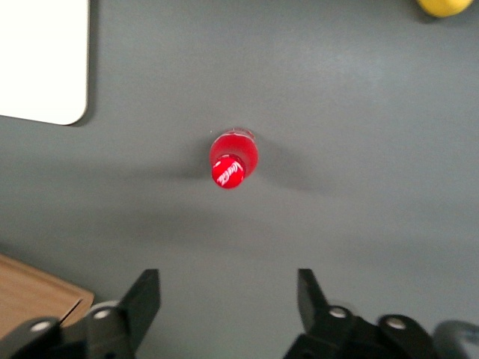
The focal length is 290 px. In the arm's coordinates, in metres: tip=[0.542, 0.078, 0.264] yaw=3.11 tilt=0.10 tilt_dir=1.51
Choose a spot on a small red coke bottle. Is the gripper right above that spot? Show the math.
Small red coke bottle: pixel (227, 164)
Going straight down, the gripper lands at: (237, 174)
Gap right in the picture ≈ -0.003 m
Gap up in the picture ≈ 0.048 m
Picture right, in the arm's axes = (cos(yaw), sin(yaw)) = (cos(3.11), sin(3.11)) = (-1.000, 0.032)
Picture up, in the arm's axes = (-sin(yaw), cos(yaw)) = (-0.032, -1.000)
Move = gap right · picture right + gap up · picture up = -0.003 · (-1.000, 0.032) + 0.048 · (-0.032, -1.000) = (0.001, -0.048) m
Target = tip + move = (0.542, 0.078) + (0.001, -0.048) = (0.543, 0.030) m
Length of the move = √(0.001² + (-0.048)²) = 0.048 m
Lined up (within 0.02 m)? 0.048 ≥ 0.02, so no
